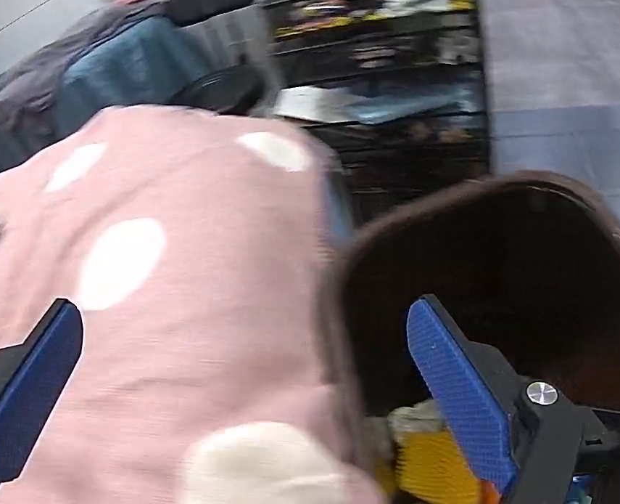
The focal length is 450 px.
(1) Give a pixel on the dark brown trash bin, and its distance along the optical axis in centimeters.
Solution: <600, 266>, 27 centimetres
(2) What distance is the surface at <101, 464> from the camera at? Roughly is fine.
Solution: 16 centimetres
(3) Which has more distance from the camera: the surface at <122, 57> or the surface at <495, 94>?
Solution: the surface at <495, 94>
